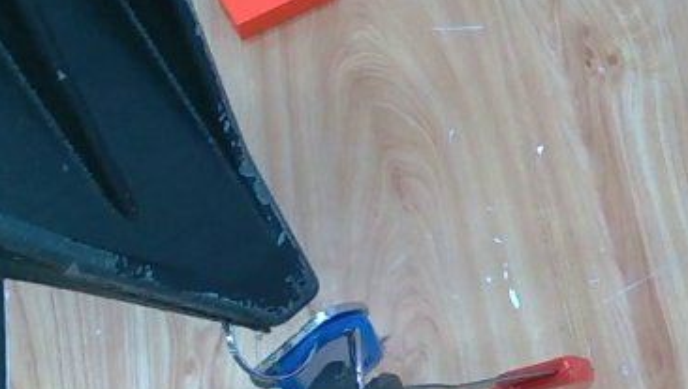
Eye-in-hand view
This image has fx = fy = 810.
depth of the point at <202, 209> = 13.3 centimetres
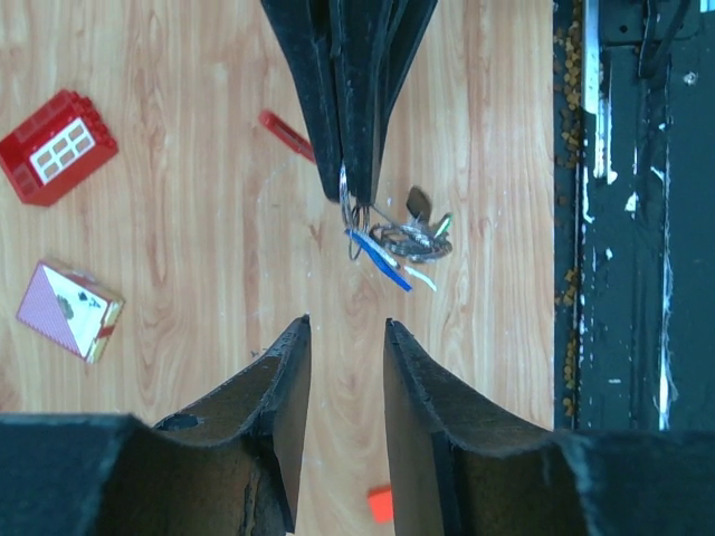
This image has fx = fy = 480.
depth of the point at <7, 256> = 49.1 centimetres
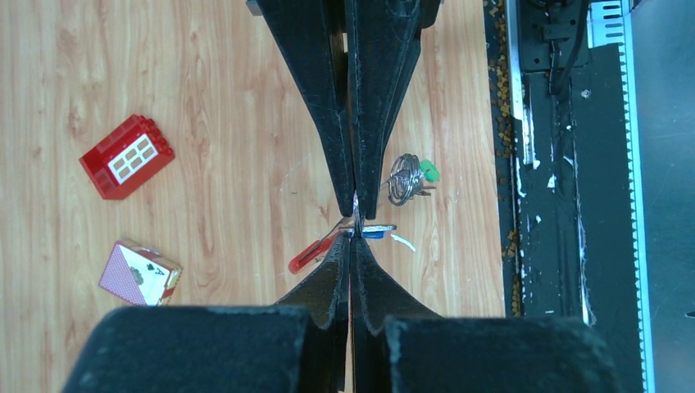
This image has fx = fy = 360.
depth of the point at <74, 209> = 48.6 centimetres
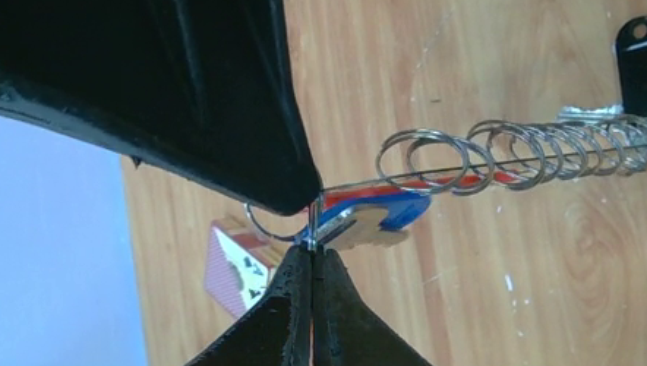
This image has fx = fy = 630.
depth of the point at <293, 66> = 45.0 centimetres
